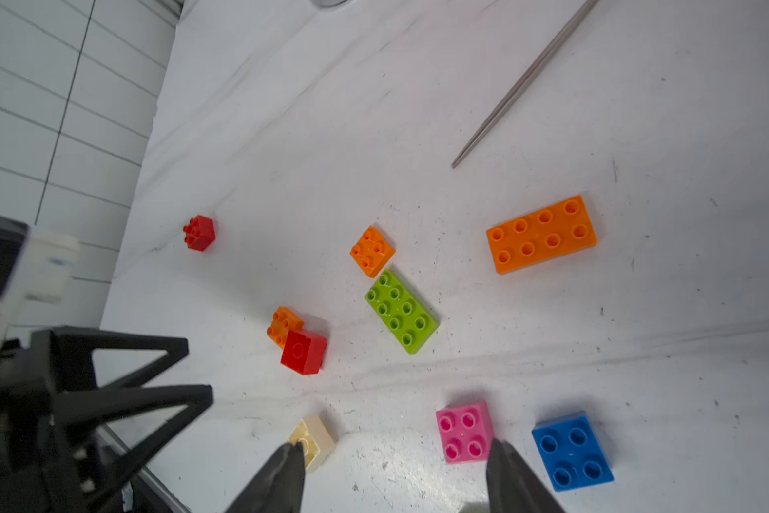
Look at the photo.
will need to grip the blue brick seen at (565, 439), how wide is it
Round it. Around 0.03 m across.
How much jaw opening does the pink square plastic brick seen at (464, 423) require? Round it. Around 0.03 m across.
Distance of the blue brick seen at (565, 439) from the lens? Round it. It's roughly 0.19 m from the lens.
